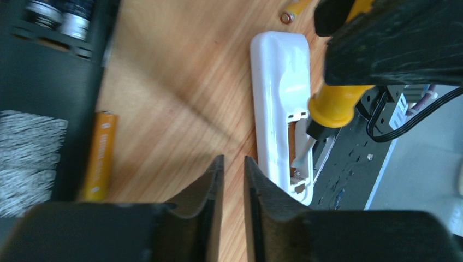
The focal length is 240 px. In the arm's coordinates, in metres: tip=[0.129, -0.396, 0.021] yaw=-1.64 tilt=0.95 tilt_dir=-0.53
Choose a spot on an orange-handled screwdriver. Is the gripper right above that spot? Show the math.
Orange-handled screwdriver: at (333, 103)
Spot straight below the gripper: (223, 157)
Error right in the image ~ -0.002 m
Error up in the image ~ 0.033 m
Image right, in the arm's axes = (cos(yaw), sin(yaw)) = (cos(-1.64), sin(-1.64)) = (-0.069, -0.998)
Image up, in the arm's axes = (-sin(yaw), cos(yaw)) = (0.998, -0.069)
Move = error right * image right + error up * image up = -0.002 * (-0.069, -0.998) + 0.033 * (0.998, -0.069) = (0.033, 0.000) m
New position = tip + move = (0.129, -0.396) + (0.033, 0.000) = (0.162, -0.396) m
Length of the move = sqrt(0.033**2 + 0.000**2) = 0.033 m
Lined up (within 0.02 m)? 0.033 >= 0.02, so no
